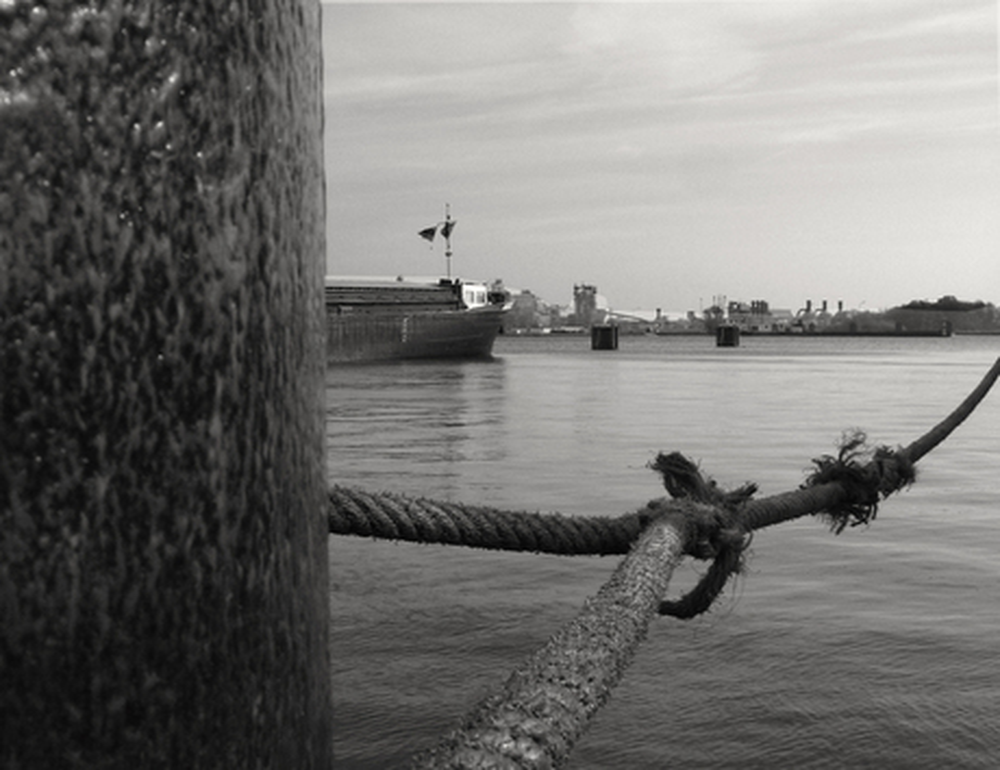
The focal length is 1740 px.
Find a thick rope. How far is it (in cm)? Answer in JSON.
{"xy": [479, 523], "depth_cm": 229.5}
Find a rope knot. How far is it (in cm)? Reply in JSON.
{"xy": [705, 529], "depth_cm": 242.9}
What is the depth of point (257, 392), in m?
1.89
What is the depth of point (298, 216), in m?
1.91
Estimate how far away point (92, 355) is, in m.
1.87
